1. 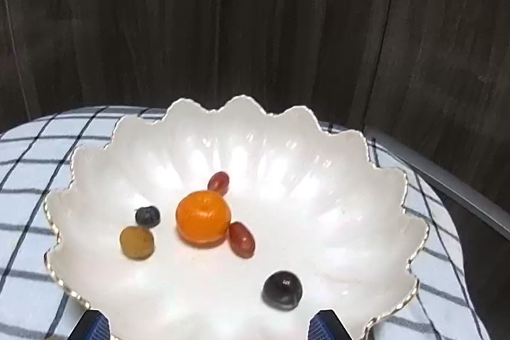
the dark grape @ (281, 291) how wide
29 mm
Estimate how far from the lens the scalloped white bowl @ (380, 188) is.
289 mm
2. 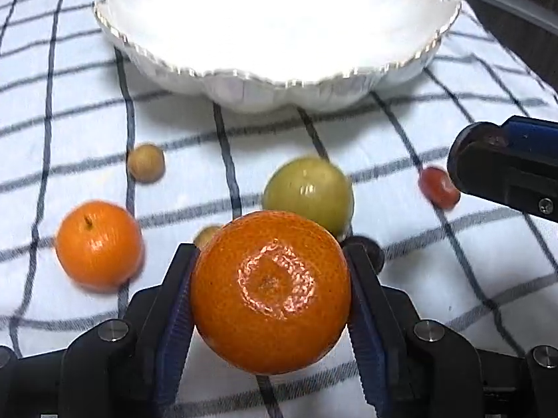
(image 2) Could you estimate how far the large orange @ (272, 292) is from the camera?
92 mm
